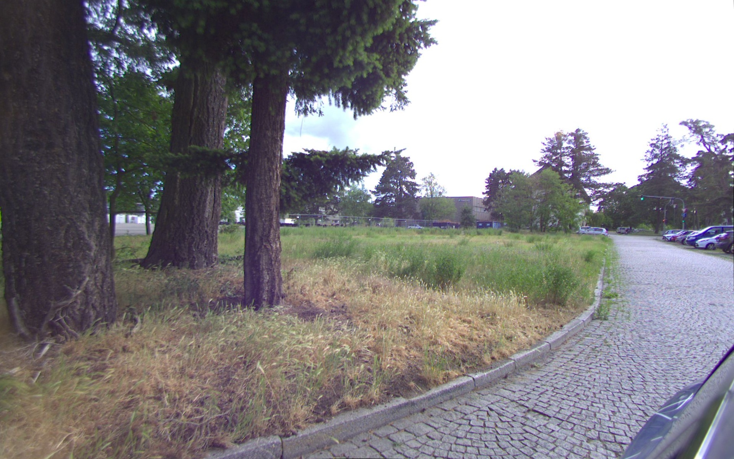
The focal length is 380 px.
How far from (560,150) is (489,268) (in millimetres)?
75286

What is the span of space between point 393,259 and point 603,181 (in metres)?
83.2

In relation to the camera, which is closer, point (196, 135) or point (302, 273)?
point (196, 135)

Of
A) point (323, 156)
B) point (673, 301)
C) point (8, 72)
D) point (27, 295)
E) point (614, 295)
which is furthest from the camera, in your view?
point (614, 295)

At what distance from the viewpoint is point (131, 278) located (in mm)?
5342

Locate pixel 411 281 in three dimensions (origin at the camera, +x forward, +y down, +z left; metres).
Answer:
(8.14, 1.17, -1.06)

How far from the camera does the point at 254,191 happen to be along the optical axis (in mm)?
4585

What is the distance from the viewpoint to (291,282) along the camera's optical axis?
592 centimetres

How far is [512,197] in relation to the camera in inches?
2357

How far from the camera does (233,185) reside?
5691 millimetres

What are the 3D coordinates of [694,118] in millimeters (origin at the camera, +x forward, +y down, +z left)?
(65891, -17910, -57679)

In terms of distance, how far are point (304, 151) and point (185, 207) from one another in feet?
7.71

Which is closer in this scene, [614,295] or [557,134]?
[614,295]

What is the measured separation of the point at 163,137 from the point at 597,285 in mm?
10474

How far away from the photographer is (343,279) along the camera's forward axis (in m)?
7.16

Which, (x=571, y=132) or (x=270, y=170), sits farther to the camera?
(x=571, y=132)

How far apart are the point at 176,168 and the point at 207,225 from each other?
1.54 metres

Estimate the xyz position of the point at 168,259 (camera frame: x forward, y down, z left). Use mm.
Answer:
(6212, 534, 3180)

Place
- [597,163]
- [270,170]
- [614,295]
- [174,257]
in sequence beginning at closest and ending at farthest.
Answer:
1. [270,170]
2. [174,257]
3. [614,295]
4. [597,163]

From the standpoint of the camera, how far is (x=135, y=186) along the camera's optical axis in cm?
825

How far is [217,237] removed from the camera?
697cm

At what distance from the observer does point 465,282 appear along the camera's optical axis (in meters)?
8.77

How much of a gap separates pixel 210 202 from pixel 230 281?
1814mm
